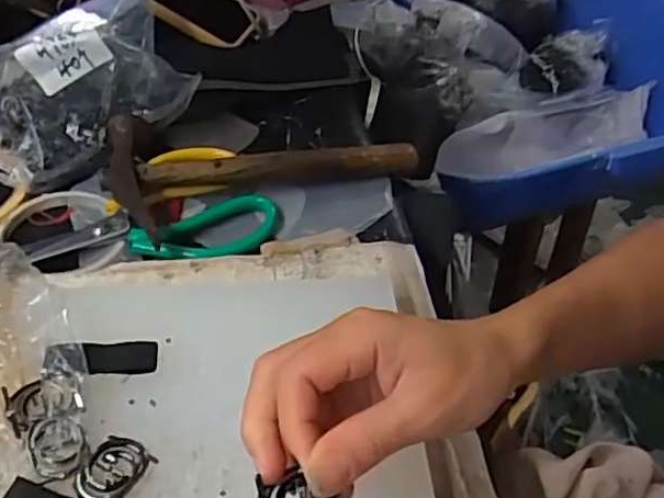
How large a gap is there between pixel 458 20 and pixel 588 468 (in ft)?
2.17

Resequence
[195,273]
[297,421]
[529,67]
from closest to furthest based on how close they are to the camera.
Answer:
1. [297,421]
2. [195,273]
3. [529,67]

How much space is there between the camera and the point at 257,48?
0.63 m

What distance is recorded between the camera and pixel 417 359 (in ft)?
0.92

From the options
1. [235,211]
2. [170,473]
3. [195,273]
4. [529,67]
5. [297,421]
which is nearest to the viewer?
[297,421]

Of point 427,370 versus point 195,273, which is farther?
point 195,273

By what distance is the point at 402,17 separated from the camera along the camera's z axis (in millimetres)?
1013

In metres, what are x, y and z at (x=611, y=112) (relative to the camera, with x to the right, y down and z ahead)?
(0.388, -0.189, 0.962)

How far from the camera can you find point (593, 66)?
0.96 m

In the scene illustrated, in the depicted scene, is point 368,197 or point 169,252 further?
point 368,197

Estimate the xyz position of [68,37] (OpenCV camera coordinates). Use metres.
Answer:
(-0.191, -0.153, 0.501)

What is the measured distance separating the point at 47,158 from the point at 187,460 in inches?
11.17

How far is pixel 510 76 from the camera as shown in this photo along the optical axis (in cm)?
98.5

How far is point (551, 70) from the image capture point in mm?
944

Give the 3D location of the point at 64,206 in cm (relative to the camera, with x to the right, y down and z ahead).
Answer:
(-19.7, -3.1, 51.0)

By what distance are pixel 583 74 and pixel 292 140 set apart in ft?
1.78

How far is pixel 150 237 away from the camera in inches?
18.62

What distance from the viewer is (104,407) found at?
0.35 metres

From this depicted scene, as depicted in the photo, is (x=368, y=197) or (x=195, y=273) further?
(x=368, y=197)

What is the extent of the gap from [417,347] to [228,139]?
0.35 metres

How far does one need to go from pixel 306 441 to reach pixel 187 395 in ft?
0.37

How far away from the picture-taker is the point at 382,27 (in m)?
0.95

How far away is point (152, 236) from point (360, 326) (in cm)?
23.8
